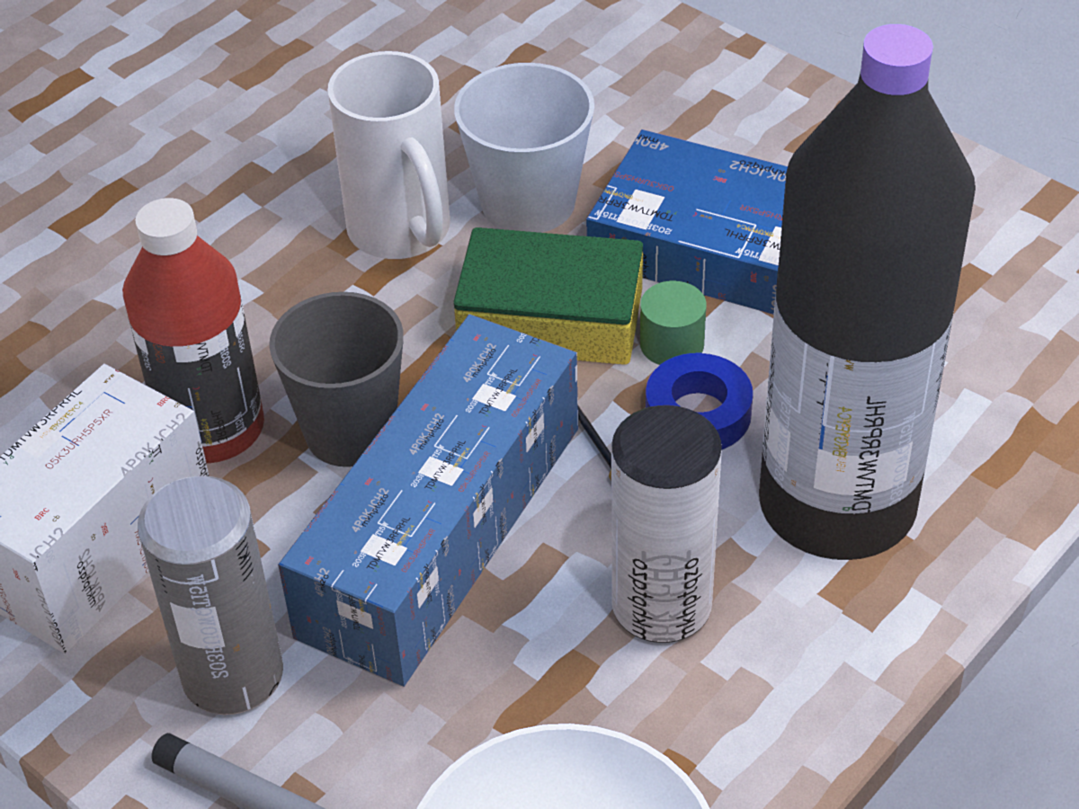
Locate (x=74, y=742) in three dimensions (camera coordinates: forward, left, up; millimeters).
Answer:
(996, 236, -171)

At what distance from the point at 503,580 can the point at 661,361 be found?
0.182 metres

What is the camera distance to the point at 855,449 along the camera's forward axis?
0.993m

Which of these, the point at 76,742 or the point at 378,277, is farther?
the point at 378,277

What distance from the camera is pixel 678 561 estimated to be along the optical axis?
3.189 ft

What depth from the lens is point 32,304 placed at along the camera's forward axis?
1.212m

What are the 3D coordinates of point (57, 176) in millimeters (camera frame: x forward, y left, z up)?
(1293, 318, 150)

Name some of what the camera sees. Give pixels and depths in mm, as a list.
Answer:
- cup (520, 122): 1256 mm
- box (86, 502): 999 mm

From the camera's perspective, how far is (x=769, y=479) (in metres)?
1.056

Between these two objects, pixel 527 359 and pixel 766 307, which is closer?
pixel 527 359

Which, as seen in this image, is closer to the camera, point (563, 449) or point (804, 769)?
point (804, 769)

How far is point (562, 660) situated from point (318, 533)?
14.3 cm

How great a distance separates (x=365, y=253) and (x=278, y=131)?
0.452 feet

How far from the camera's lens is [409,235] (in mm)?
1218

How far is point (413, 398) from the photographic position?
3.478 ft

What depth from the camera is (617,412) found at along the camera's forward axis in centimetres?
113.8

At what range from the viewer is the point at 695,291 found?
1155 mm

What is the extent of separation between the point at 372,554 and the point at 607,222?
302 millimetres
